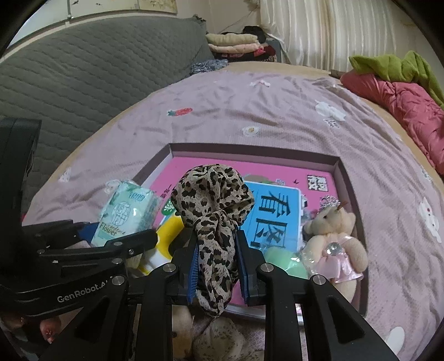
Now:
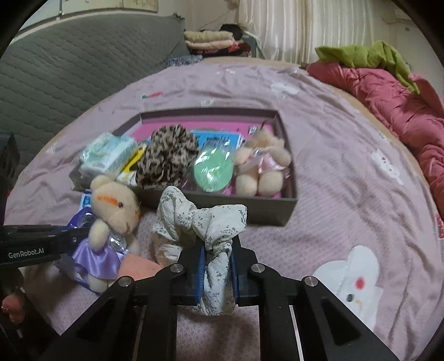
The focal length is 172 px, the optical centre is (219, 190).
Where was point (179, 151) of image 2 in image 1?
hidden
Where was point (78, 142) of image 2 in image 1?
[96, 176]
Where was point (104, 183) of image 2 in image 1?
hidden
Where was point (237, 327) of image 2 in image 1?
out of view
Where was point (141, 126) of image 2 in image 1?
[171, 160]
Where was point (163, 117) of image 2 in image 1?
[198, 152]
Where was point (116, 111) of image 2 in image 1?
[138, 133]
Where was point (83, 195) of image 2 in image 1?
hidden
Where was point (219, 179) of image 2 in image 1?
hidden
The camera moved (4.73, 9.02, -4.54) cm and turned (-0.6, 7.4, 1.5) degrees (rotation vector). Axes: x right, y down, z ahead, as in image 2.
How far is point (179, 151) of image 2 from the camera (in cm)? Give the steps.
Same point in image 1: hidden, so can't triangulate
Depth ≈ 17.8 cm
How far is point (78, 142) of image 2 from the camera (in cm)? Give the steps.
Same point in image 1: (96, 176)
Lens distortion: too large to triangulate
Depth ≈ 30.8 cm
